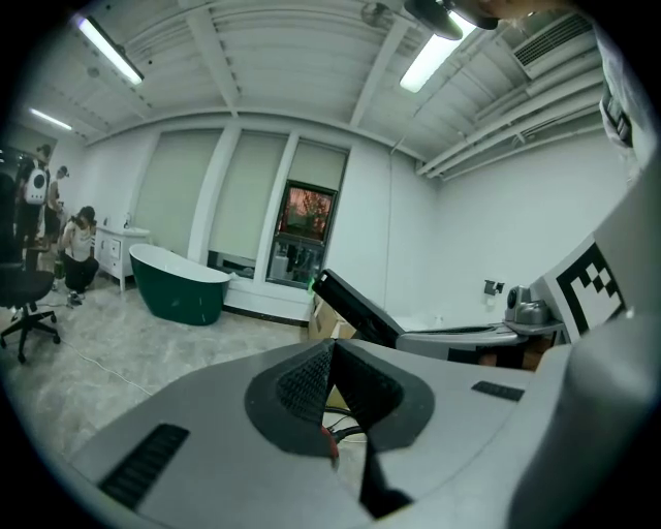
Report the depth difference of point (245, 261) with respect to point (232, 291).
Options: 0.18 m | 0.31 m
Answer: 0.31 m
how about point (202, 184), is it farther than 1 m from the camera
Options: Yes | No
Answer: Yes
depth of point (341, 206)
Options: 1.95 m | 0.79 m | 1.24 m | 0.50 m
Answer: 1.95 m
